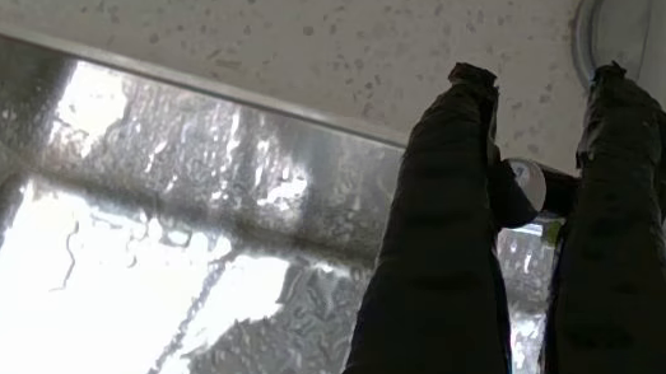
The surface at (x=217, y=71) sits 0.239 metres from the camera.
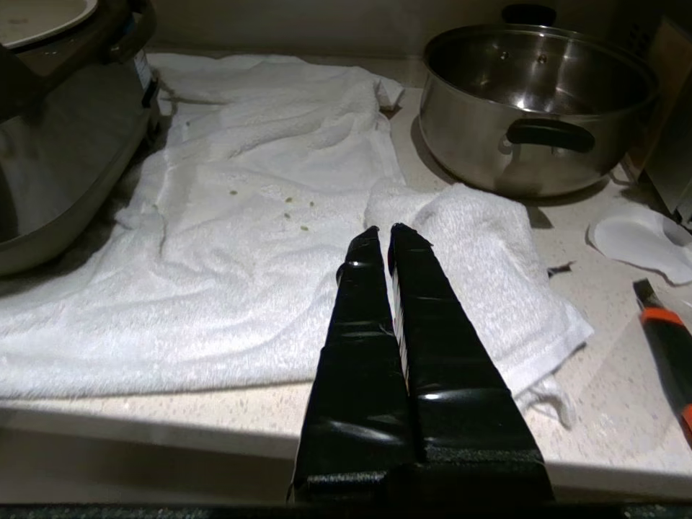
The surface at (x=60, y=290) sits 0.411 metres from the camera.
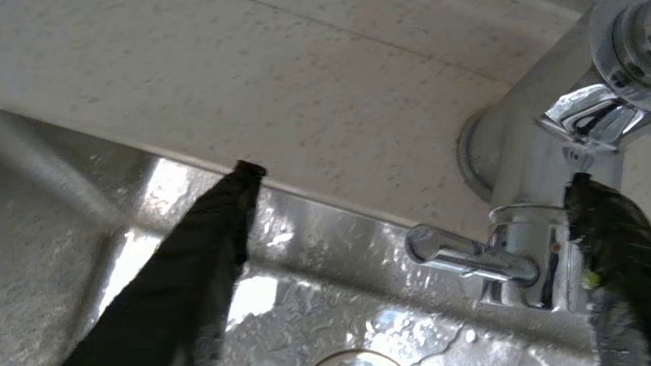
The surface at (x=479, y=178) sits 0.243 metres from the camera.
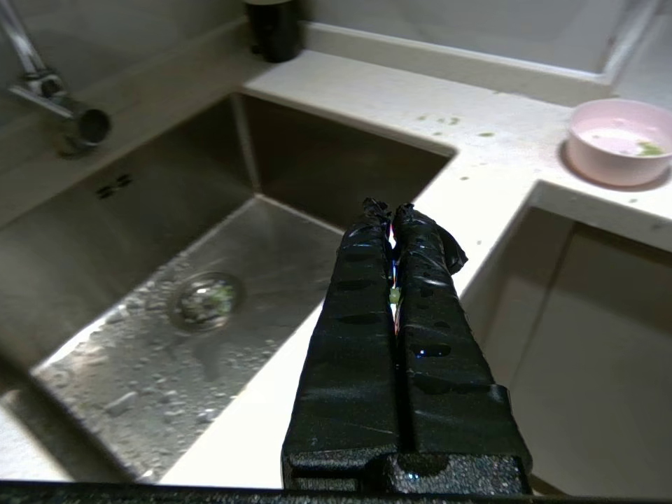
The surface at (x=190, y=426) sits 0.571 metres from the camera.
